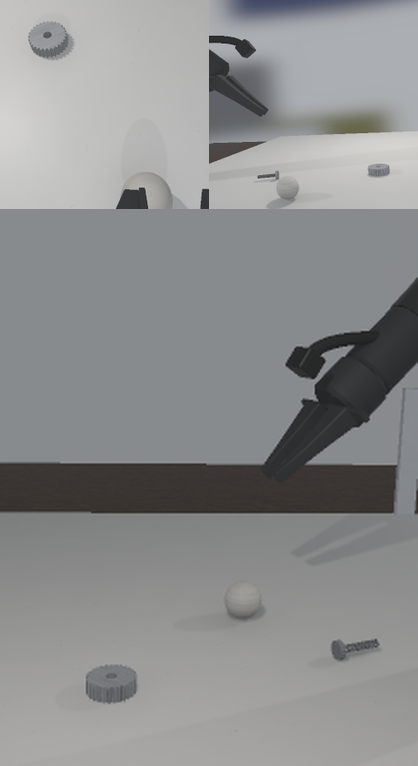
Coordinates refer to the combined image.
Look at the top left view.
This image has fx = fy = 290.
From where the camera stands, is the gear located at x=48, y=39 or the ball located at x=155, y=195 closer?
I'd say the ball.
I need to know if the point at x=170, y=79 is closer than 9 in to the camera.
No
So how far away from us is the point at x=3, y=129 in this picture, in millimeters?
Looks like 291 mm.
